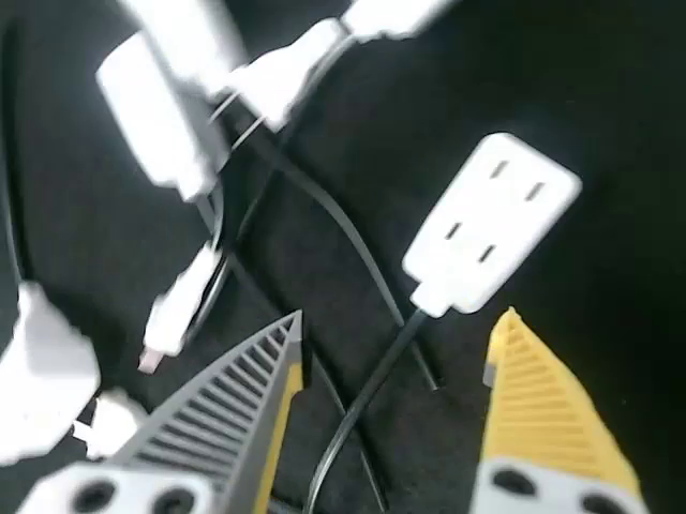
Query: In the real world, how wide is the white adapter at (x=508, y=193)?
A. 0.031 m
B. 0.018 m
Result: A
Query: Can u tell how long the white adapter at (x=508, y=193) is
A. 0.033 m
B. 0.060 m
C. 0.019 m
D. 0.107 m
Result: B
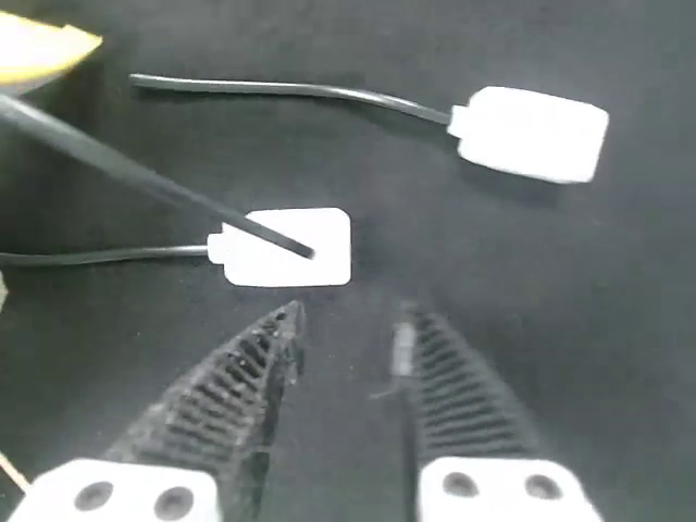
Query: In the real world, how wide is the white plug at (x=516, y=131)?
A. 0.048 m
B. 0.032 m
Result: B
Query: Can u tell how long the white plug at (x=516, y=131) is
A. 0.111 m
B. 0.033 m
C. 0.060 m
D. 0.018 m
Result: C
